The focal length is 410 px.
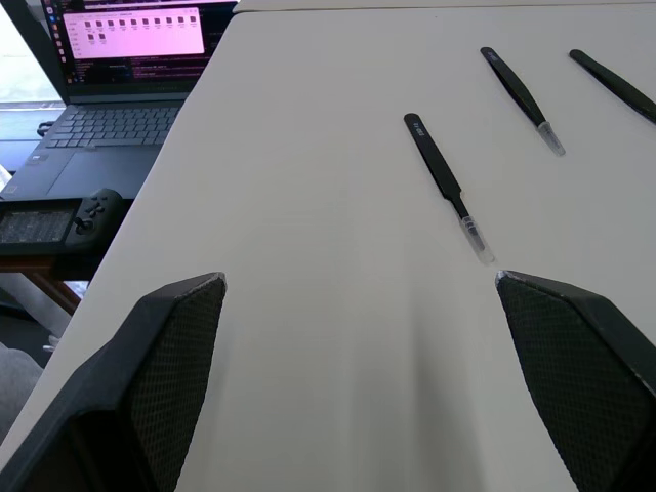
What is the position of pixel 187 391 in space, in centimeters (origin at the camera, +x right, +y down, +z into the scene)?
(-2.6, 2.7, 7.5)

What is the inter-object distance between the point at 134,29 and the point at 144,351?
745 mm

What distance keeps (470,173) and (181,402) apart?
171mm

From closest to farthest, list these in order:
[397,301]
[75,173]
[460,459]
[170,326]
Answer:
[170,326] → [460,459] → [397,301] → [75,173]

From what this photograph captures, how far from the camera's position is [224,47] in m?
0.328

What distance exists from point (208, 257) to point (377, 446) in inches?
4.04

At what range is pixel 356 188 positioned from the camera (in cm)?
20.0

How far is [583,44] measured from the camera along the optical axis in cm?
26.9

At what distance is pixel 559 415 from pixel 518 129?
0.181m

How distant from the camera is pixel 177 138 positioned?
9.66 inches

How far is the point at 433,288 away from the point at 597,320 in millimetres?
93

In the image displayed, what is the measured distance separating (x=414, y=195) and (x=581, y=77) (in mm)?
148

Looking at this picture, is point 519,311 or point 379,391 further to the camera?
point 379,391

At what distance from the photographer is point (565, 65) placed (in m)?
0.255

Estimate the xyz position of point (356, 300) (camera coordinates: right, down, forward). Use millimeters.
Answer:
(11, 22, 159)

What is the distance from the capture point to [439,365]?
141 millimetres

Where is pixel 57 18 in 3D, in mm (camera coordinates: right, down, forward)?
(-440, -367, 651)

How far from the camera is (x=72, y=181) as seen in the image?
56.3 cm

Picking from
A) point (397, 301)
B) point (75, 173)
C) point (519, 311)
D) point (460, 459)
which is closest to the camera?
point (519, 311)

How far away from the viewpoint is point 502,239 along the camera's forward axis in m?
0.172

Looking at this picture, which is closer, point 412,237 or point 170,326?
point 170,326

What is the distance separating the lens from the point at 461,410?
130mm

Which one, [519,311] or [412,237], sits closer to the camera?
[519,311]
